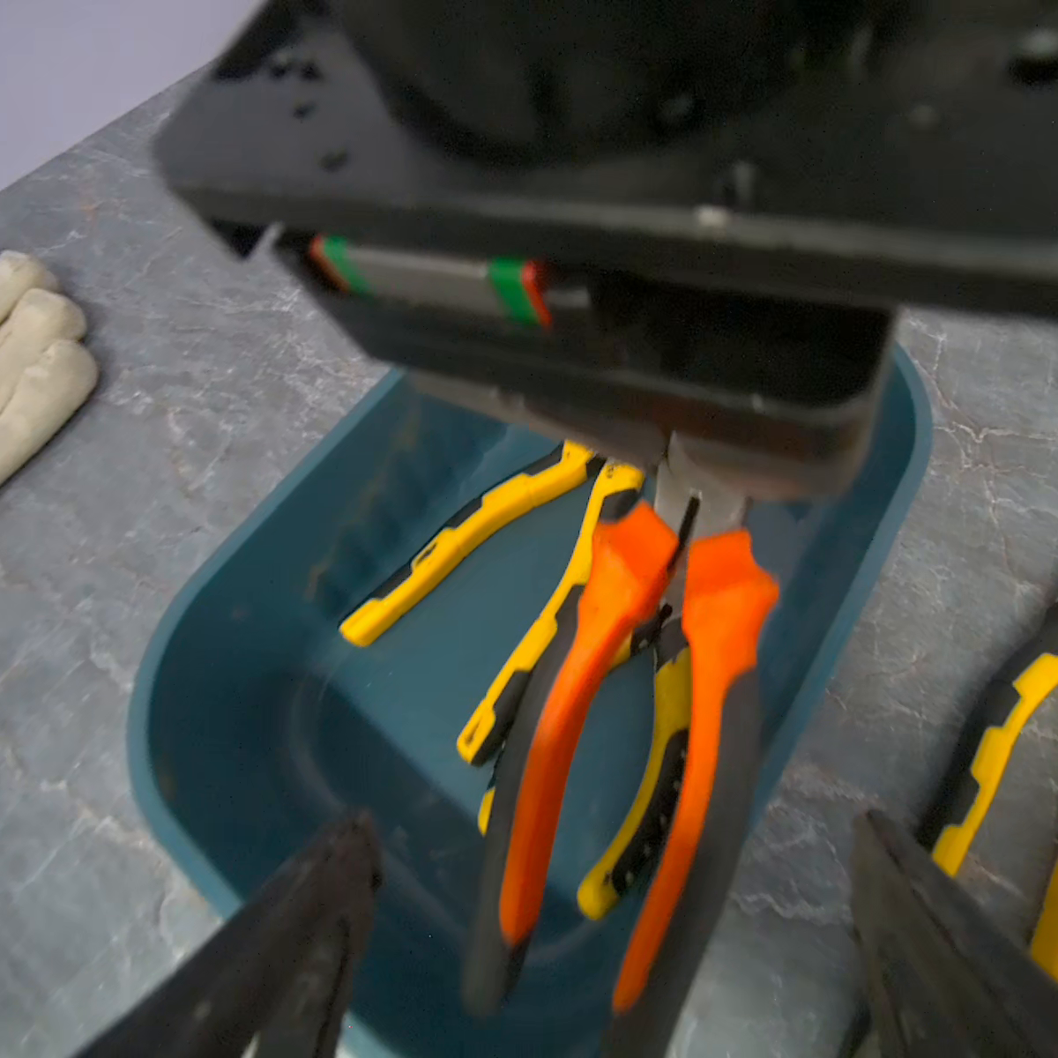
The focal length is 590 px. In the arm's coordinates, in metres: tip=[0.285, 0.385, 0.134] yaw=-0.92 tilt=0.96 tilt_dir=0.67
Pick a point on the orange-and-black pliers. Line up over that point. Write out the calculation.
Orange-and-black pliers: at (713, 698)
Going straight down, the gripper lands at: (617, 855)
Error right in the picture ≈ 0.020 m
Error up in the picture ≈ 0.024 m
Picture right, in the arm's axes = (cos(yaw), sin(yaw)) = (cos(-0.92), sin(-0.92)) = (0.606, -0.796)
Picture up, in the arm's axes = (-sin(yaw), cos(yaw)) = (0.796, 0.606)
Move = error right × picture right + error up × picture up = 0.020 × (0.606, -0.796) + 0.024 × (0.796, 0.606) = (0.031, -0.001) m
Target = tip + move = (0.285, 0.385) + (0.031, -0.001) = (0.316, 0.384) m
Length of the move = √(0.031² + (-0.001)²) = 0.031 m
Lined up before moving (within 0.02 m)? 0.031 ≥ 0.02, so no
